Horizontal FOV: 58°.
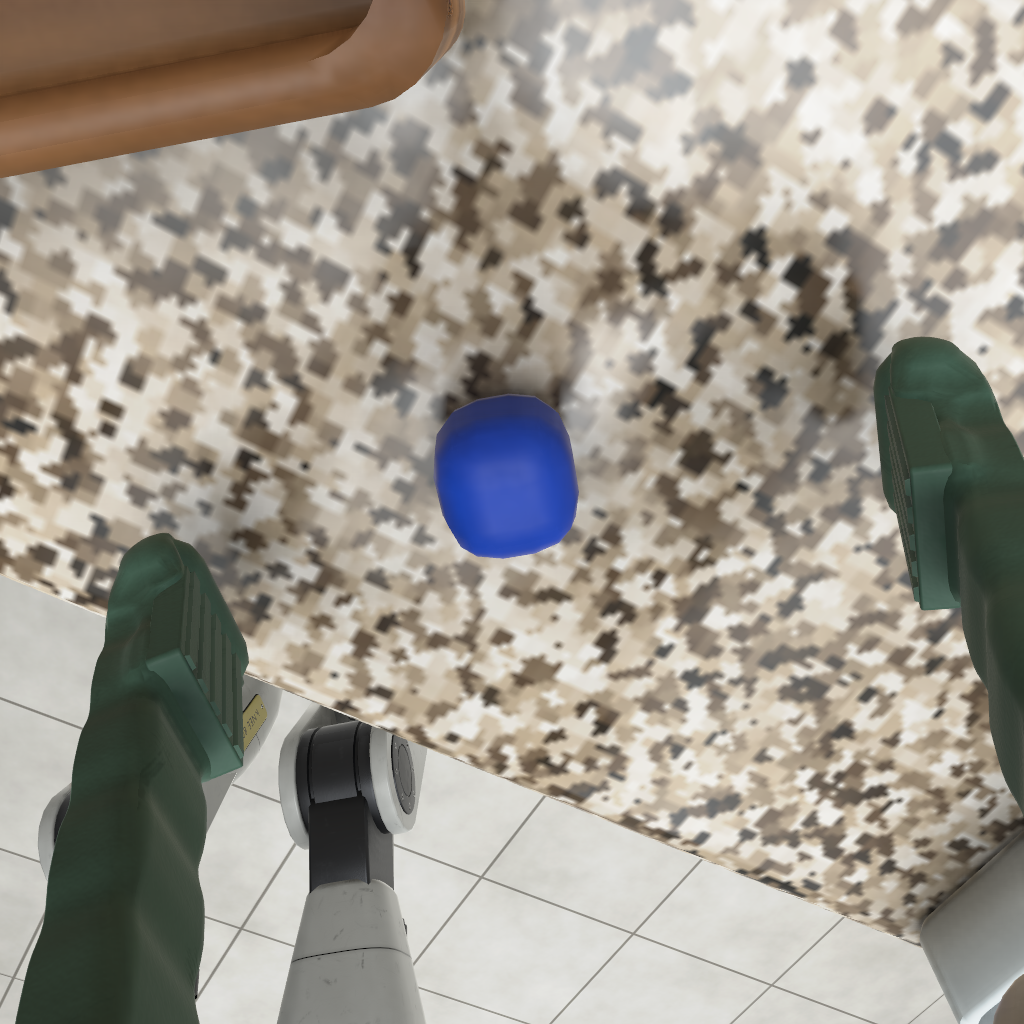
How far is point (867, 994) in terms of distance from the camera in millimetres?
1708

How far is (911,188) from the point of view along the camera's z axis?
168 mm

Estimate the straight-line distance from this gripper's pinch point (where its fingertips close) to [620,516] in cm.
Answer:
2.8

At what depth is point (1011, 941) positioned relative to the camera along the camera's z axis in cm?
23.2

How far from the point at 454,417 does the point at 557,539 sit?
0.029 m

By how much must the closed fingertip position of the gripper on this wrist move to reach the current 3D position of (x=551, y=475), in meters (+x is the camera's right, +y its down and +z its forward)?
(0.002, -0.007, -0.013)

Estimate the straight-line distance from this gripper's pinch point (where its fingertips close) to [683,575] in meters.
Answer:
0.045

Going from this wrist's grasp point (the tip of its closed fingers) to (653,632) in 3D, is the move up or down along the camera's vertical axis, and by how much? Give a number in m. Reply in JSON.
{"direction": "down", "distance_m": 0.027}

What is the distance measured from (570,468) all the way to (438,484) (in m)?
0.024

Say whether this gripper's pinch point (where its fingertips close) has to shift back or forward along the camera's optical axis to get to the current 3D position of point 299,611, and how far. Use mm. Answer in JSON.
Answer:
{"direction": "forward", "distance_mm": 30}

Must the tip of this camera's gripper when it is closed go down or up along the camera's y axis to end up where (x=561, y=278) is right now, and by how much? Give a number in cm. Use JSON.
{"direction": "up", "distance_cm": 4.4}

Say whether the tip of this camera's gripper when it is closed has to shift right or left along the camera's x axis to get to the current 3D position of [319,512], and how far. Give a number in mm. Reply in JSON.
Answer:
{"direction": "left", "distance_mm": 45}

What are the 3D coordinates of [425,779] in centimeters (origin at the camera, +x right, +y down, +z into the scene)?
(-13.3, 41.1, 143.2)

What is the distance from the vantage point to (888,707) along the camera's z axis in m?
0.224

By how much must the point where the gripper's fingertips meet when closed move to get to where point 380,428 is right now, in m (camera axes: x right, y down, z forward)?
(-0.031, -0.017, 0.010)

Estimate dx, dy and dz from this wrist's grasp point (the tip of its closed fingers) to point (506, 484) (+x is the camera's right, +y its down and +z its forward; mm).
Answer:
(-6, -5, -14)

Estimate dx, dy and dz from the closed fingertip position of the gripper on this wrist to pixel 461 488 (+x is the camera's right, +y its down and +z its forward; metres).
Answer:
(-0.014, -0.004, -0.013)

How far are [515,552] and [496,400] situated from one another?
0.093ft

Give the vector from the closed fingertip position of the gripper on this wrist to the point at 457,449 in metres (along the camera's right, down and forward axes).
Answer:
(-0.015, -0.011, -0.013)

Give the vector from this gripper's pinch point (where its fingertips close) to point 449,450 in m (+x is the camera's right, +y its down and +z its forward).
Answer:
(-0.016, -0.011, -0.012)
